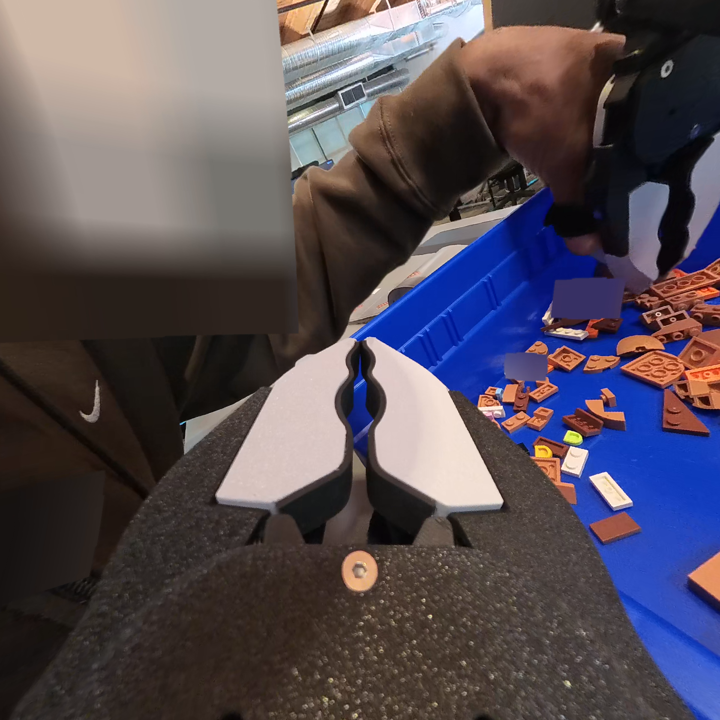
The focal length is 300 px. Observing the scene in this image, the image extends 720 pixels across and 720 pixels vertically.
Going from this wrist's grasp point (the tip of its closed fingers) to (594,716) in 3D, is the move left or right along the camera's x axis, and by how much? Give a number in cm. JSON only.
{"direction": "right", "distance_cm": 2.9}

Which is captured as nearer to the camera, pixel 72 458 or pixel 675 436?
pixel 675 436

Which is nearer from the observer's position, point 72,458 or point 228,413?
point 72,458

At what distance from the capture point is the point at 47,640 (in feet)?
0.470

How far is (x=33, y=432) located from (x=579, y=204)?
1.195 ft

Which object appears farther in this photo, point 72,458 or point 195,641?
point 72,458

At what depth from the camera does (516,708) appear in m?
0.038

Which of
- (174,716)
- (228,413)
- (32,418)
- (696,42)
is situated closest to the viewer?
(174,716)

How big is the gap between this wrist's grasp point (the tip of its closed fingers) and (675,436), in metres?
0.160

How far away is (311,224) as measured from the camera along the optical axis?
239 millimetres

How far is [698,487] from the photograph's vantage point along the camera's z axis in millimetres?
128

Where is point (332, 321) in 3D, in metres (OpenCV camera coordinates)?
(-0.026, -0.035, 0.281)

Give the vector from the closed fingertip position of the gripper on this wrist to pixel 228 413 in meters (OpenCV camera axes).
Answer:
(-0.188, 0.084, 0.286)

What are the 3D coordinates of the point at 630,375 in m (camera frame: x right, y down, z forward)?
(0.165, 0.009, 0.184)

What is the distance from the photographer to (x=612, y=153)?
15.5 centimetres

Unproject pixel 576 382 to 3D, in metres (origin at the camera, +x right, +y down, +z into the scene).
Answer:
(0.143, 0.015, 0.199)

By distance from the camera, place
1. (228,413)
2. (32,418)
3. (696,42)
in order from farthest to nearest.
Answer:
(228,413)
(32,418)
(696,42)

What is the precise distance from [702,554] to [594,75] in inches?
9.25

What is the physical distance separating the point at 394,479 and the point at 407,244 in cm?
21.3

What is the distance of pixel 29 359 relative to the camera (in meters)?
0.189

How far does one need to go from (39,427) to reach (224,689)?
22.2cm

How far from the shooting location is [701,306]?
0.190 metres

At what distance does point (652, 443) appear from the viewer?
14.9 centimetres

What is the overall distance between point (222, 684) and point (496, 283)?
9.47 inches

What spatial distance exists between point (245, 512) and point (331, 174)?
23.2 cm

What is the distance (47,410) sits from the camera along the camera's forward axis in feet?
0.605

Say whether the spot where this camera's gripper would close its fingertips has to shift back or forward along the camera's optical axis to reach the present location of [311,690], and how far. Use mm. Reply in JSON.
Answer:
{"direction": "back", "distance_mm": 106}
